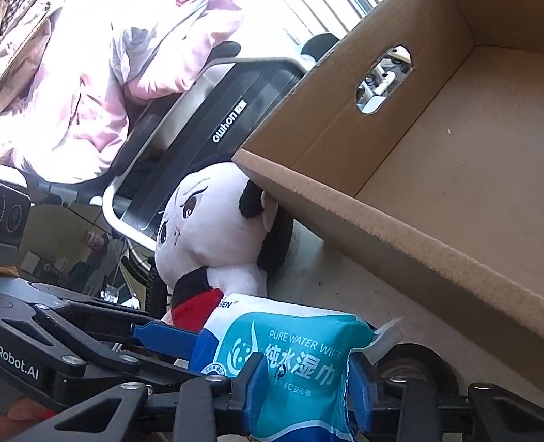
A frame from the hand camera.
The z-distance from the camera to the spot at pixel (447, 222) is 25.8 cm.
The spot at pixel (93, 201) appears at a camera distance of 60.1 cm.
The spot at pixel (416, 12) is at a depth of 30.9 cm.
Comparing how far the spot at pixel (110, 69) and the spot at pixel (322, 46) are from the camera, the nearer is the spot at pixel (110, 69).
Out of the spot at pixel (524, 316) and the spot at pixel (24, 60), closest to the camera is the spot at pixel (524, 316).
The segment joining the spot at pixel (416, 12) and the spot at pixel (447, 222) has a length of 20.9 cm.
